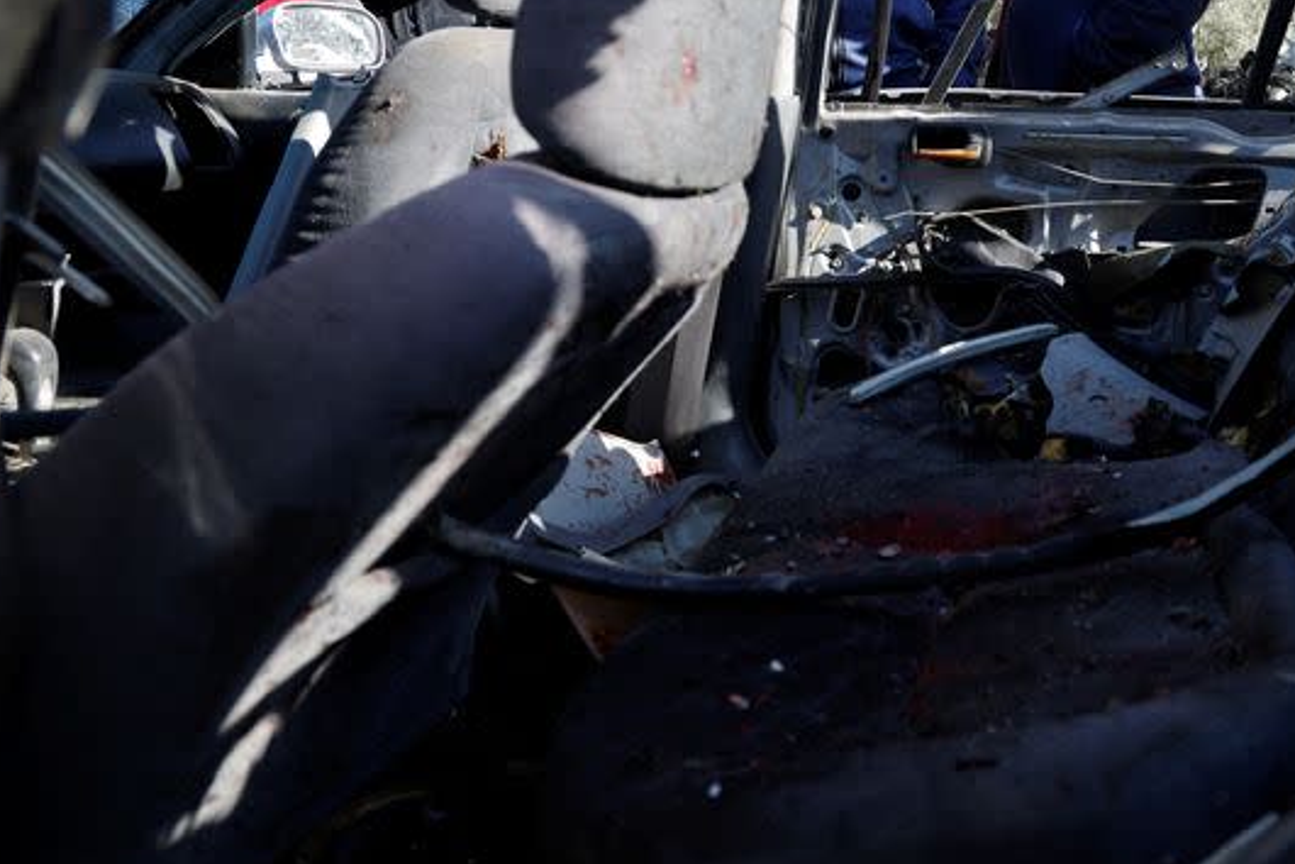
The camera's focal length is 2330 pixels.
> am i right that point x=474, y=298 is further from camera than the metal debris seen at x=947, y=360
no
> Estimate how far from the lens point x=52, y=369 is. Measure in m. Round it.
2.4 m
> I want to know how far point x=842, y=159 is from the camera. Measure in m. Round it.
3.1 m
